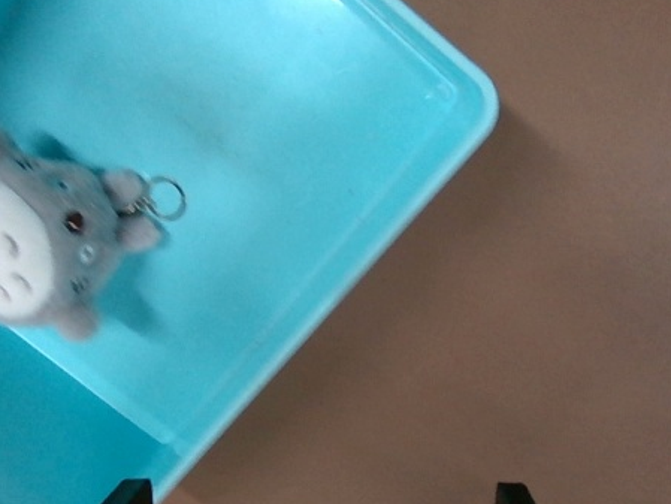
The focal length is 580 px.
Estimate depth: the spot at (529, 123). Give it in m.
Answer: 0.292
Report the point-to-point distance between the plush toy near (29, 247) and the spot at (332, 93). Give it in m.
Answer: 0.170
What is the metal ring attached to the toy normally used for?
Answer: It is normally used for holding keys or clipping the toy onto something such as a bag.
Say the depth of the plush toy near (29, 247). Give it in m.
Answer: 0.290
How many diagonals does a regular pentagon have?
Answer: A regular pentagon has five diagonals.
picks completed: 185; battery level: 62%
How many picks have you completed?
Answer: 185 picks
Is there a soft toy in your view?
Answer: Yes, there is a soft toy in view.
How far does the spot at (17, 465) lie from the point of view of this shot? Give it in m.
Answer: 0.328
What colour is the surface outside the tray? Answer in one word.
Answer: Brown
